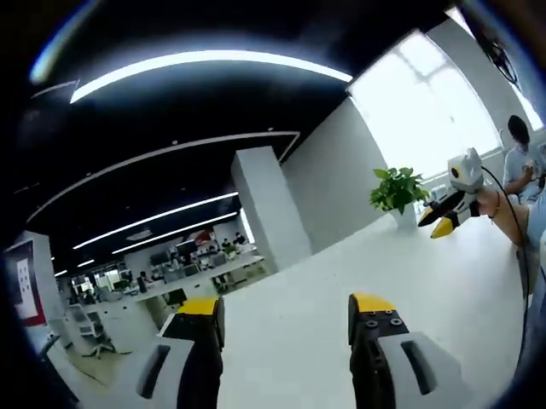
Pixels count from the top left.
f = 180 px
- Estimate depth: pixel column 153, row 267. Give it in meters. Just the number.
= 3.762
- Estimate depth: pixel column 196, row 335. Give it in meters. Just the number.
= 0.064
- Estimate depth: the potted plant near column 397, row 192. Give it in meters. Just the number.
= 0.809
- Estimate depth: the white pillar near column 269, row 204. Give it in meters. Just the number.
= 2.909
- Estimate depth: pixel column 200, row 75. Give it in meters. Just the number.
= 1.271
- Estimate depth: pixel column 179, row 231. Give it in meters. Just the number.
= 4.204
